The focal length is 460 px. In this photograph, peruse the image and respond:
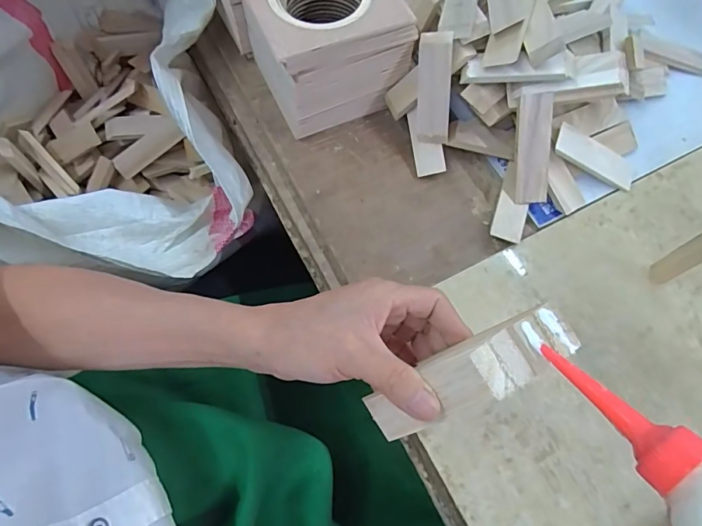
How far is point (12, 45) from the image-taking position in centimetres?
54.5

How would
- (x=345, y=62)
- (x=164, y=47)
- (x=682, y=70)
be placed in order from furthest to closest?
(x=682, y=70) > (x=164, y=47) > (x=345, y=62)

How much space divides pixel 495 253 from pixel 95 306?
337 mm

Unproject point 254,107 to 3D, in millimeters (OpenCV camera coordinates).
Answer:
(-106, -170, 499)

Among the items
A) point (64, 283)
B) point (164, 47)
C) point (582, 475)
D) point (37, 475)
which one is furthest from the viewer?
point (164, 47)

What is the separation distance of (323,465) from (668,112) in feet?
1.727

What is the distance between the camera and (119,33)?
0.659 metres

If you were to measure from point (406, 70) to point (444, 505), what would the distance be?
40.6cm

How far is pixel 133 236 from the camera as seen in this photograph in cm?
44.4

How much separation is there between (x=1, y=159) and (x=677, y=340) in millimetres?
754

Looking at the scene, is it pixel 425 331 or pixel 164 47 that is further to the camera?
pixel 164 47

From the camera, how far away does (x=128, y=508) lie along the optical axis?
279mm

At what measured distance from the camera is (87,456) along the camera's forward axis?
0.926 ft

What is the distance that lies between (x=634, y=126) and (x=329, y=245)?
0.354 meters

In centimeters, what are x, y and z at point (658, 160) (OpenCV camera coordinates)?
(32.4, -10.7, 48.1)

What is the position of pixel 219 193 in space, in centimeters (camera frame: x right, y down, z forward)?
(-13.7, -7.2, 47.6)

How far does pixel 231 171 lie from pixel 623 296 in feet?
1.274

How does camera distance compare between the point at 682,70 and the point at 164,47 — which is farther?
the point at 682,70

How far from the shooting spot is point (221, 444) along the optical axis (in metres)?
0.377

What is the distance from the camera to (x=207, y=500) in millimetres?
364

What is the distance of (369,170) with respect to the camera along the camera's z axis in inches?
18.67

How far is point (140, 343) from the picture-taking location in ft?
0.984

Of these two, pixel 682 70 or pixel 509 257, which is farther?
pixel 682 70
